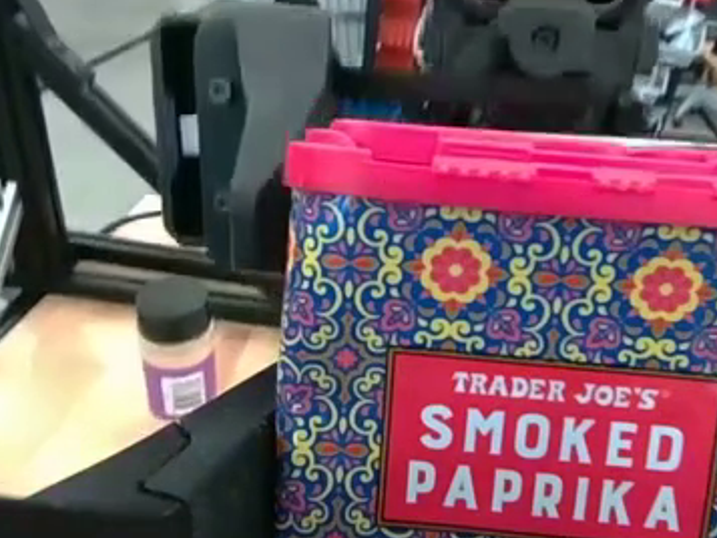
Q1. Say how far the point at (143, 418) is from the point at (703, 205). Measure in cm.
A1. 48.4 centimetres.

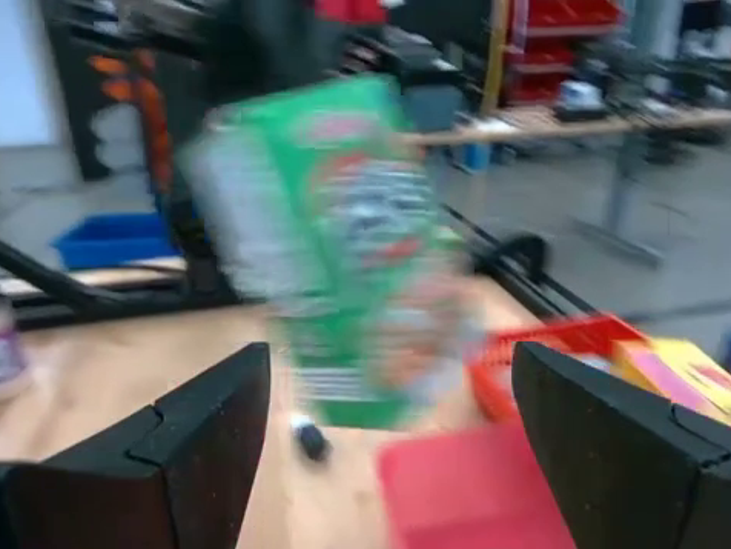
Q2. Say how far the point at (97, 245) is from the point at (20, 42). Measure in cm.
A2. 374.1 centimetres.

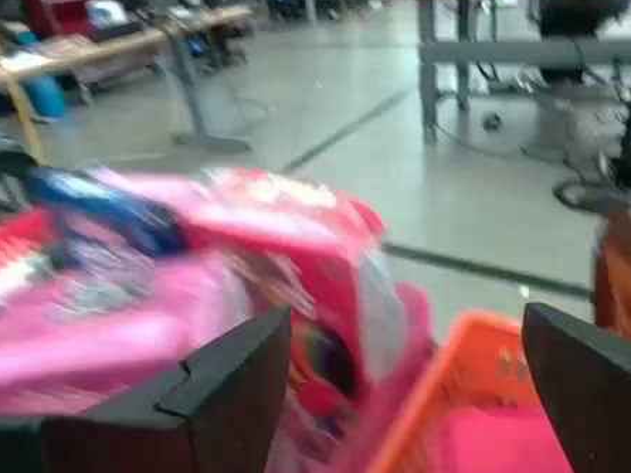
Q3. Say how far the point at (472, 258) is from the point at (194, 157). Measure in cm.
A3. 191.6 centimetres.

